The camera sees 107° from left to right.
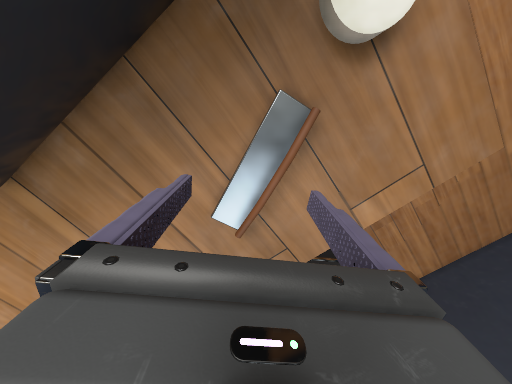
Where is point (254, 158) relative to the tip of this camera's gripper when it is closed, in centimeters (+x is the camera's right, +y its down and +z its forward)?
(0.3, -5.1, 7.2)

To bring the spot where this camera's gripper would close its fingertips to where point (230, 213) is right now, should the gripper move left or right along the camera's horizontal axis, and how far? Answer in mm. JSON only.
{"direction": "left", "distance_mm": 37}

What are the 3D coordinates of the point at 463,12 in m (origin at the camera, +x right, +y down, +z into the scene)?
(0.253, -0.219, 0.231)

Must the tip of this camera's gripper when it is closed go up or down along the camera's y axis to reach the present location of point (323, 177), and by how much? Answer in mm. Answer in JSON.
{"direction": "up", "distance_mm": 24}

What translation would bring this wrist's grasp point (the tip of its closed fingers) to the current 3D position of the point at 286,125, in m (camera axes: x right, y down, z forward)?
(0.047, -0.094, 0.057)

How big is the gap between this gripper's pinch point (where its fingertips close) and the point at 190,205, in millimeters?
150

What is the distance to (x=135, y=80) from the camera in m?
0.25

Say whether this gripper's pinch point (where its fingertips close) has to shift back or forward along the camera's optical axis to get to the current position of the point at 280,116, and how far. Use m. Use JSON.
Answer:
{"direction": "forward", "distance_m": 0.052}

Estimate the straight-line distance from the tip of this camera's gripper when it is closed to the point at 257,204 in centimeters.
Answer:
6.9

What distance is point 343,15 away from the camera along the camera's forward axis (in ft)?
0.67

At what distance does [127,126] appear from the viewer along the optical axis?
267 mm

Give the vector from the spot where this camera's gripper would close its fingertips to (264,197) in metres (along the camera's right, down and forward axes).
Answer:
(0.017, 0.007, 0.061)

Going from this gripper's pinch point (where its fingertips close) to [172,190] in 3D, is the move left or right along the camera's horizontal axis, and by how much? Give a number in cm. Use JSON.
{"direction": "left", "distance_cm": 6.4}

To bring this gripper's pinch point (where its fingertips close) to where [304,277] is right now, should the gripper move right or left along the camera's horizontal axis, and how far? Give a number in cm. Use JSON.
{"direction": "right", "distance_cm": 2.3}

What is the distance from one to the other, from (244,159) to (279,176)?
0.198 ft

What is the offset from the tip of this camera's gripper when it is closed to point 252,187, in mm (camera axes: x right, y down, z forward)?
(-1, -8, 89)

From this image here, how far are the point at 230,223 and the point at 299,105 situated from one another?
0.21 m

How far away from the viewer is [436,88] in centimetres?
26.0

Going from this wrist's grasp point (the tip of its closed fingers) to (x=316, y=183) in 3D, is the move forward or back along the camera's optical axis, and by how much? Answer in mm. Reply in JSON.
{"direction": "forward", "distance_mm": 98}

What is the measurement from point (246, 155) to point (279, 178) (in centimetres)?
6.1
